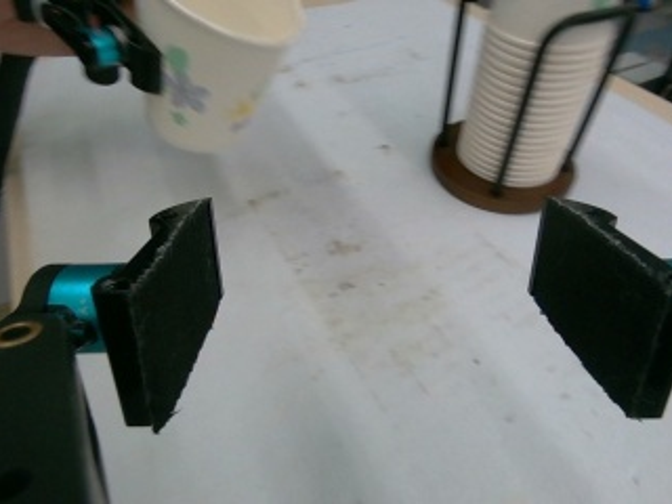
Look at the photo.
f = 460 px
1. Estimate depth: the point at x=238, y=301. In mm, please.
Roughly 262 mm
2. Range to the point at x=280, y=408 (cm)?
Roughly 21.9 cm
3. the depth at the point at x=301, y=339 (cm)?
Roughly 24.5 cm
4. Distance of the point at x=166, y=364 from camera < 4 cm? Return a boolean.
False
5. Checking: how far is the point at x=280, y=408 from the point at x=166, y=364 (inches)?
Roughly 5.8 in
